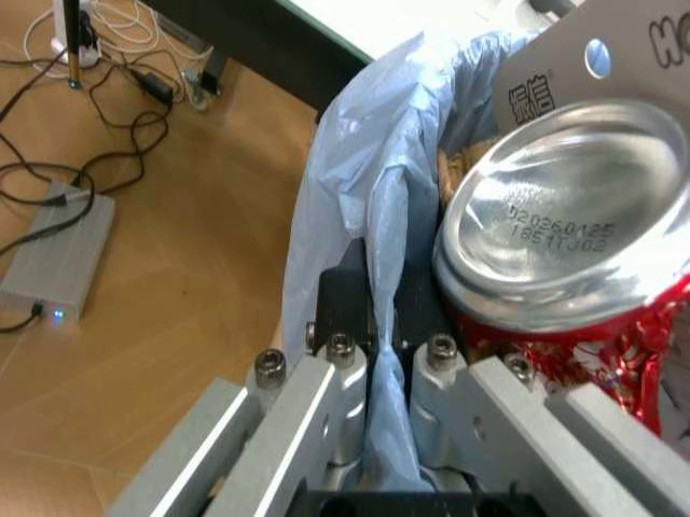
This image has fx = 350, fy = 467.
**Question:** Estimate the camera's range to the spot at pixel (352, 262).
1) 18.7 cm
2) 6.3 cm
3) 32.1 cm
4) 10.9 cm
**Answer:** 4

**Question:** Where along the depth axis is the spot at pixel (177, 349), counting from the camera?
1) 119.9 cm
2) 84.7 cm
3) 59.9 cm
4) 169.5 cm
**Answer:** 2

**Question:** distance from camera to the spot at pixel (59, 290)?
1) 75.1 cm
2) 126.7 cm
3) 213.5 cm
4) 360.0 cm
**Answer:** 1

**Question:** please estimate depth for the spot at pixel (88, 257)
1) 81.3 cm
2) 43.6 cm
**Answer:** 1

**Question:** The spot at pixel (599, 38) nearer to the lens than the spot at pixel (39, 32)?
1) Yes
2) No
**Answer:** 1

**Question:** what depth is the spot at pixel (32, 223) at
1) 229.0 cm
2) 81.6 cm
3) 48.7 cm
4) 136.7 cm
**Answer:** 2

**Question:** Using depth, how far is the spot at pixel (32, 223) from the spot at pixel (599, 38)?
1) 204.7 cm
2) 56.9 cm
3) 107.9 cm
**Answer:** 3

